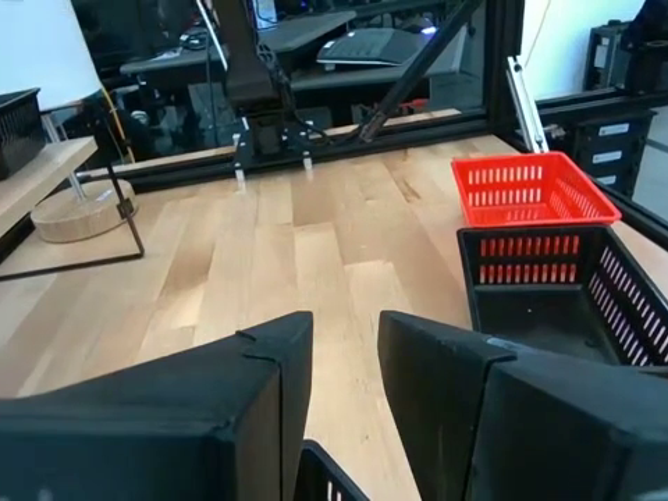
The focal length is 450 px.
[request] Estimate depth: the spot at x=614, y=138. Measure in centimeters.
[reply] 72.3
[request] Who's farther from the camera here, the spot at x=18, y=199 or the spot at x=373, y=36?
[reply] spot at x=373, y=36
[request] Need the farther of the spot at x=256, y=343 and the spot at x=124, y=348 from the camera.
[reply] spot at x=124, y=348
